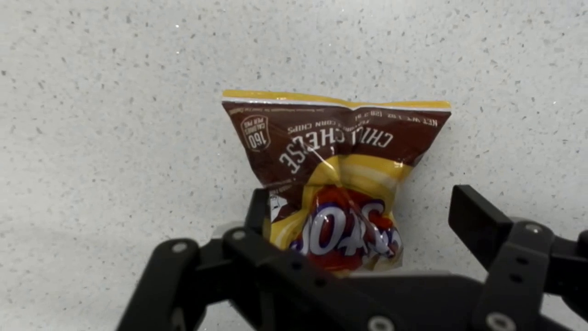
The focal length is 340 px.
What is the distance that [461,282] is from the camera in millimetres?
90

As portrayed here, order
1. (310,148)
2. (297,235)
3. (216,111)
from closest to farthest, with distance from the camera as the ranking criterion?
(310,148), (297,235), (216,111)

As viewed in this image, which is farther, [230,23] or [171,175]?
[171,175]

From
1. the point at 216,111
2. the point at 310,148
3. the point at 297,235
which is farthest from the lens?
the point at 216,111

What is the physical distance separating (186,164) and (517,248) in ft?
0.603

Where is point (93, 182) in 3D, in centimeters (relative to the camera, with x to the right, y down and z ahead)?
(-13.4, 1.4, 22.0)

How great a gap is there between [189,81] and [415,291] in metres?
0.173

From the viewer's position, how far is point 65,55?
0.199 m

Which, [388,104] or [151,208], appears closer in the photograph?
[388,104]

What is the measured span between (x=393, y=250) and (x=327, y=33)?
0.129 m

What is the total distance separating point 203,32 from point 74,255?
6.98 inches

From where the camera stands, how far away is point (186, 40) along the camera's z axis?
199 millimetres

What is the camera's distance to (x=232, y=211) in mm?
228

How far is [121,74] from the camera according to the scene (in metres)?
0.203

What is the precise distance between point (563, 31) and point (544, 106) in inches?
1.79

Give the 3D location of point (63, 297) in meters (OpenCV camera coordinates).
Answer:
(-0.169, 0.098, 0.242)

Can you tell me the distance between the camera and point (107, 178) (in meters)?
0.220

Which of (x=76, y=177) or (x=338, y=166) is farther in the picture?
(x=76, y=177)

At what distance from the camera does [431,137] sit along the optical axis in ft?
0.575

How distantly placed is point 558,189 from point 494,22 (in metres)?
0.123

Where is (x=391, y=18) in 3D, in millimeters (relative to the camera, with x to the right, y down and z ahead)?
(56, -85, 198)

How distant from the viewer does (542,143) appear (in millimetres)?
221

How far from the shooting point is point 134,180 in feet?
0.725
